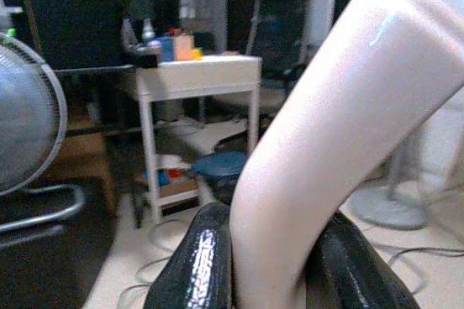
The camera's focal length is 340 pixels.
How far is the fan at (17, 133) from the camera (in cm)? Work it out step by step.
Physical size ≈ 37.5 cm
Endpoints: (17, 40), (17, 189)
Size in pixels = 189 - 40 = 149 px
Distance from the camera = focal length × physical size / size in pixels = 340 × 37.5 / 149 = 85.6 cm
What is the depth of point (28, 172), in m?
0.86
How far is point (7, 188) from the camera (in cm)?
85.7
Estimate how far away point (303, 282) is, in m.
0.08
